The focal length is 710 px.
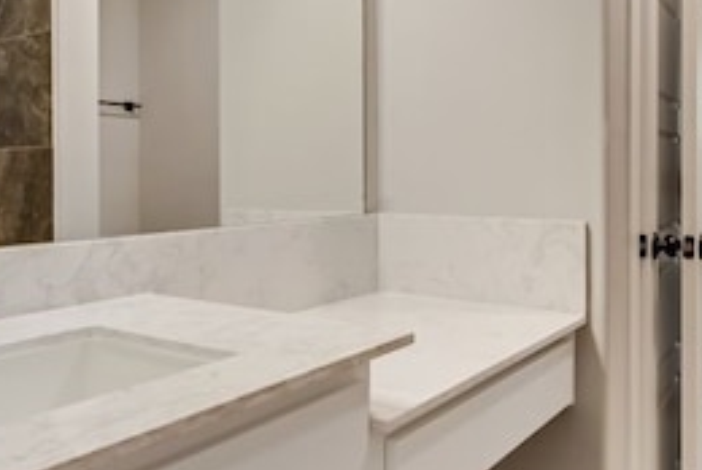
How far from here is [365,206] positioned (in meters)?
1.80

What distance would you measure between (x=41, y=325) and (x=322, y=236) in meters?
0.68

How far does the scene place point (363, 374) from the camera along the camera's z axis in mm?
944

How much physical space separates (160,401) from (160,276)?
26.3 inches

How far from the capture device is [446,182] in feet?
5.54

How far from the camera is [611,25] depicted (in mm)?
1437

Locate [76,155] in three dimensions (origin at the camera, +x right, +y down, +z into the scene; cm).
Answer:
(-45, -14, 127)

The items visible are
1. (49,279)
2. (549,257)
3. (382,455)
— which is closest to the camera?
(382,455)

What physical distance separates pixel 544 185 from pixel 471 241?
0.23m

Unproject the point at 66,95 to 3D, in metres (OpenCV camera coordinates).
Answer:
(-0.47, -0.24, 1.25)

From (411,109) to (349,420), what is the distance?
3.23 feet

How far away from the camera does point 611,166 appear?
1475 millimetres

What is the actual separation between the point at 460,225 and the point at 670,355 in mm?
804

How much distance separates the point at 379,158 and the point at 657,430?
100 cm

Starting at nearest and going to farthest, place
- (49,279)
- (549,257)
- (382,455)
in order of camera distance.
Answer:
(382,455), (49,279), (549,257)

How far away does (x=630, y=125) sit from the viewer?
4.96 feet

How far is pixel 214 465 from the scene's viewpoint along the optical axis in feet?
2.48

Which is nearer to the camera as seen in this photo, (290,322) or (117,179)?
(290,322)

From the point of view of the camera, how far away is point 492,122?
62.6 inches

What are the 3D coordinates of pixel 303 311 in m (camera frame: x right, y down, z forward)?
(-0.09, 0.16, 1.61)

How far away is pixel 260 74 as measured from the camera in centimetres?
160

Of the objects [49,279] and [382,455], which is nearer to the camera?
[382,455]

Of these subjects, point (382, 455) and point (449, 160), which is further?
point (449, 160)
